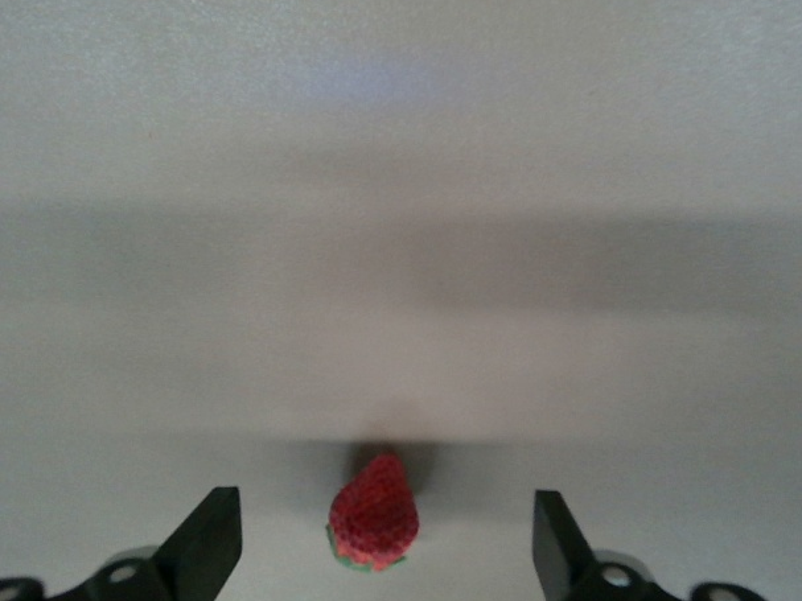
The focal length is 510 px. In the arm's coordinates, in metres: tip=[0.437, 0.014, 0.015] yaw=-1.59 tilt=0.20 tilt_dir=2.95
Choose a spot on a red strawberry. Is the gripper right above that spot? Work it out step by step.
Red strawberry: pixel (374, 523)
Spot straight below the gripper: (395, 479)
Error right in the picture ~ -0.007 m
Error up in the picture ~ -0.011 m
Picture right, in the arm's axes = (cos(yaw), sin(yaw)) = (cos(-1.59), sin(-1.59)) = (-0.019, -1.000)
Picture up, in the arm's axes = (-sin(yaw), cos(yaw)) = (1.000, -0.019)
Move = error right * picture right + error up * picture up = -0.007 * (-0.019, -1.000) + (-0.011) * (1.000, -0.019) = (-0.011, 0.007) m
New position = tip + move = (0.437, 0.014) + (-0.011, 0.007) = (0.426, 0.021) m
Length of the move = sqrt((-0.011)**2 + 0.007**2) = 0.013 m
Lined up (within 0.02 m)? 0.013 < 0.02, so yes
